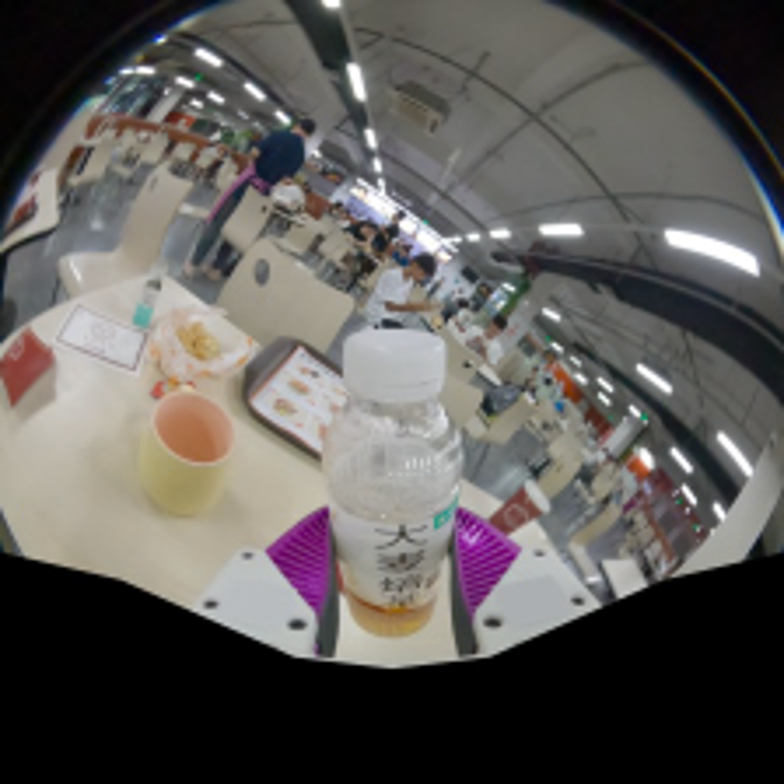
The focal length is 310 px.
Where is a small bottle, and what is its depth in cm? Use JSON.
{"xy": [393, 460], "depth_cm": 9.6}
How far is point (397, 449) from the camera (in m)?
0.097
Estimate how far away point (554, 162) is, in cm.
281.6
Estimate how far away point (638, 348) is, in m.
5.033
